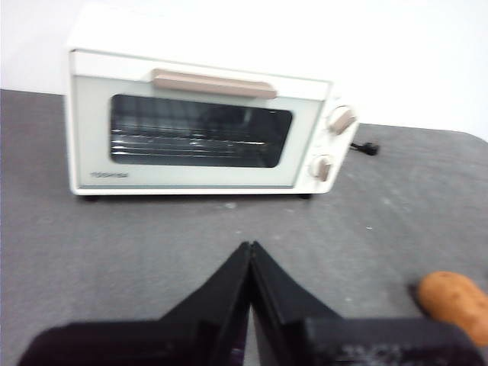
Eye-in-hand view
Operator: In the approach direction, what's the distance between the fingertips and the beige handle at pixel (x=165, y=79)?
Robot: about 0.251 m
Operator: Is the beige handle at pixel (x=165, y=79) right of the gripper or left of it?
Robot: left
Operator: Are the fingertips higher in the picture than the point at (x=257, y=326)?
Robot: yes
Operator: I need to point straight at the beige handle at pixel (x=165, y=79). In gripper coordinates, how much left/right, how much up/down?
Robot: left by 0.085 m, up by 0.047 m
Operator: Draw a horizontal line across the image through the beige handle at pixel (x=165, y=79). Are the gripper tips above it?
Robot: no
